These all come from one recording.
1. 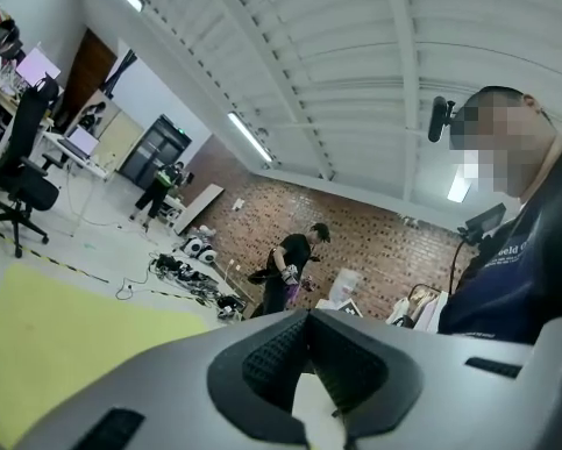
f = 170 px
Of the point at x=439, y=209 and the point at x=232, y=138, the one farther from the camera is the point at x=232, y=138.
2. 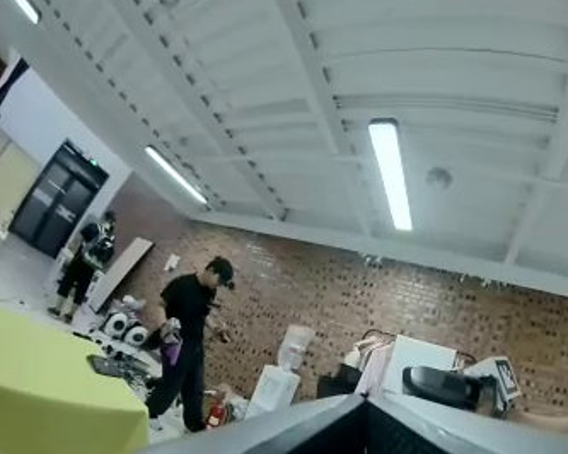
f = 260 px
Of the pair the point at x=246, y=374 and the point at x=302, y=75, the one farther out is the point at x=246, y=374.
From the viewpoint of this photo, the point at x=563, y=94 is 0.94 metres away.
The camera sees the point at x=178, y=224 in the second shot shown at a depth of 5.60 metres.
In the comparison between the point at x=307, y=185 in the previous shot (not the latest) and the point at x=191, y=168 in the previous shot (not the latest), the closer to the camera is the point at x=307, y=185 in the previous shot (not the latest).
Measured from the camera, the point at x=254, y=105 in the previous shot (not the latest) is 2.77 metres away.
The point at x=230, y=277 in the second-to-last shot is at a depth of 3.47 metres.
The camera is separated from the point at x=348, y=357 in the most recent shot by 2.11 metres.
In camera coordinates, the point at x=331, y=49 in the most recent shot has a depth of 1.73 metres.
